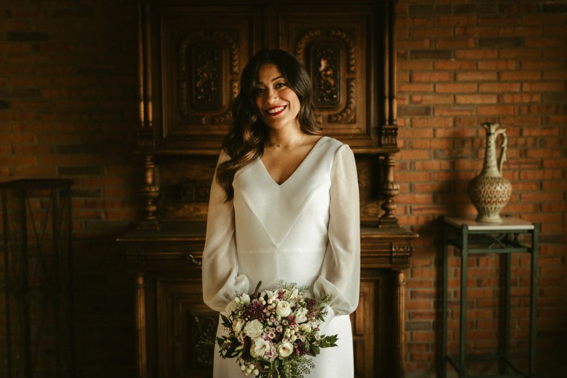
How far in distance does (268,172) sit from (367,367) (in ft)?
5.37

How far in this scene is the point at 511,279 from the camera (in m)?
3.41

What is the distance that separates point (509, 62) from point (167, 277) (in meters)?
2.65

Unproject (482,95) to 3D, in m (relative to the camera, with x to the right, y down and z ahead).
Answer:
(1.36, -0.64, 3.33)

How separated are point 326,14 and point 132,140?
1526 mm

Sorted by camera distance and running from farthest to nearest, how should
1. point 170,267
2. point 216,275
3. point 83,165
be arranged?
point 83,165, point 170,267, point 216,275

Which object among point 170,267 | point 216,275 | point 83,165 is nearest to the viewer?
point 216,275

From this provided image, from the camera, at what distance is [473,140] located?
132 inches

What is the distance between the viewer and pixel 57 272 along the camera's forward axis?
3.14 m

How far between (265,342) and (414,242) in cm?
213

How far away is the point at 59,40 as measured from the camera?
3.29 meters

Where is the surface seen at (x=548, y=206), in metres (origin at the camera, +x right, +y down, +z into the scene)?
(1.83, 0.12, 3.38)

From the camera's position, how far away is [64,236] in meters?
3.35

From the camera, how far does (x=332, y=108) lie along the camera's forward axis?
300 centimetres

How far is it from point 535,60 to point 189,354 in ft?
9.73

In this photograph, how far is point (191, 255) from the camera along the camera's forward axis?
279 cm

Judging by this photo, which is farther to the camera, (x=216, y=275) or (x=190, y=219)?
(x=190, y=219)

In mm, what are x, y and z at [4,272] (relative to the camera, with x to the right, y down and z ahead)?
(-1945, 581, 3396)

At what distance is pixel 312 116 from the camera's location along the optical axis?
6.31 ft

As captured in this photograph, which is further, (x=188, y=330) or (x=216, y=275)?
(x=188, y=330)

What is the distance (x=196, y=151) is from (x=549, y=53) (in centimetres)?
246

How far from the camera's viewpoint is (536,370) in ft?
11.3

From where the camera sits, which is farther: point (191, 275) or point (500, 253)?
point (500, 253)
